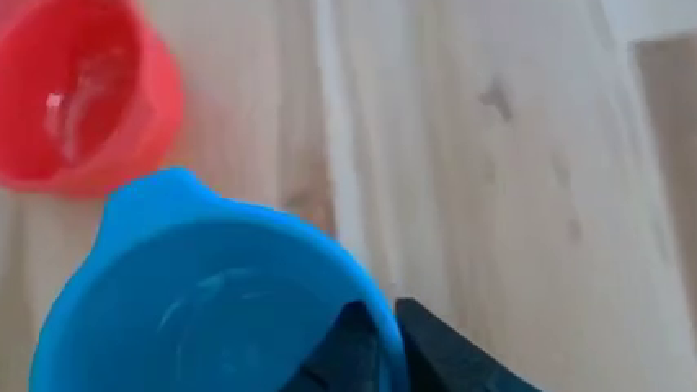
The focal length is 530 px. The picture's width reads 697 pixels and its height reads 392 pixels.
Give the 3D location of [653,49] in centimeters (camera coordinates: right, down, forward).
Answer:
(8.4, -4.0, 14.9)

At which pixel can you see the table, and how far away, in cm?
[541, 149], 14.8 cm

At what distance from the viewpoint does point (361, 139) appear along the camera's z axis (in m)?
0.157

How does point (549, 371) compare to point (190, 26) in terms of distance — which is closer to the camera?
point (549, 371)

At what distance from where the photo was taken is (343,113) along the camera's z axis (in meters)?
0.160

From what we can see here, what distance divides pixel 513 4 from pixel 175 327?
0.129 m

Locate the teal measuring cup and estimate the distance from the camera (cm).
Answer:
(196,335), 11.8 cm

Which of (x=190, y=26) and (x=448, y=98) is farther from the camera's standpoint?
(x=190, y=26)

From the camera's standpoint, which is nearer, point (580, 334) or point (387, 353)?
point (387, 353)

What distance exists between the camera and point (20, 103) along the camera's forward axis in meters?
0.158

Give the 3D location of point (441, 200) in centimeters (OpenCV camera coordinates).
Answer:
(2.6, 0.1, 14.9)

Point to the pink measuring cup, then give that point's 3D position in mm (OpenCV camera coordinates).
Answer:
(48, 80), at (-93, -35, 163)

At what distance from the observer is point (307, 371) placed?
0.234 ft

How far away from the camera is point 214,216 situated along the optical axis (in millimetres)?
99

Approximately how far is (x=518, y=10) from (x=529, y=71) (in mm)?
19

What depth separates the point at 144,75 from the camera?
0.440 ft

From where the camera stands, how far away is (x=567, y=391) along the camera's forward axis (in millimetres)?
132

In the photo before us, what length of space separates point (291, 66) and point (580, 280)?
0.341 ft

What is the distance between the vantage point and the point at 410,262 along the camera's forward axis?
146 millimetres

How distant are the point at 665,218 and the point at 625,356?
3.7cm
